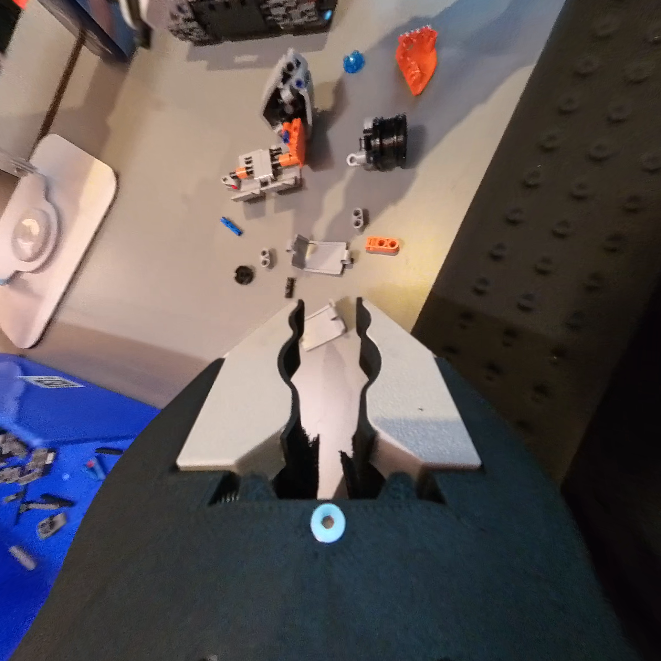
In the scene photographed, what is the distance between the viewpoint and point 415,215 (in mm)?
194

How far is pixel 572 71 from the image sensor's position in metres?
0.155

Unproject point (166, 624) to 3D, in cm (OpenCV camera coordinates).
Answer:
(-2.3, 4.1, 3.9)

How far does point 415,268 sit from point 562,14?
0.167 m

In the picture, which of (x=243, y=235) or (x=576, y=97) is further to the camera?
(x=243, y=235)

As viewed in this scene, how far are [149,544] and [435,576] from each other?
47 mm

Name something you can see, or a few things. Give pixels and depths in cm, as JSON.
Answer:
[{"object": "small black pin", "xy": [290, 287], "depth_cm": 21.4}, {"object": "black studded mat", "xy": [554, 250], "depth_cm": 14.9}, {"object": "orange beam", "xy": [382, 244], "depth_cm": 19.8}, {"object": "blue dome", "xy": [353, 62], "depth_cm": 21.4}, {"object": "black wheel", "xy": [386, 143], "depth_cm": 18.0}, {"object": "blue pin", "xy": [231, 226], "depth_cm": 23.7}]

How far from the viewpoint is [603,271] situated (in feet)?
0.464

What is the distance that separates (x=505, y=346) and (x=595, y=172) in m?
0.102

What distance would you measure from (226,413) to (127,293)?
0.887 ft

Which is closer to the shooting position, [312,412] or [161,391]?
[312,412]

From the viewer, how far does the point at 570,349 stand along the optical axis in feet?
0.467

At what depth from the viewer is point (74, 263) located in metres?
0.298

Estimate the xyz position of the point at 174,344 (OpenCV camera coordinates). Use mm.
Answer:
(-140, 12, 249)

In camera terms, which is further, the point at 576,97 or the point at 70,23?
the point at 70,23

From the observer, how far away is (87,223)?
0.298 m

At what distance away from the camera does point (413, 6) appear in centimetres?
21.0

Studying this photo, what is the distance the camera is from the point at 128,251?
0.280 meters
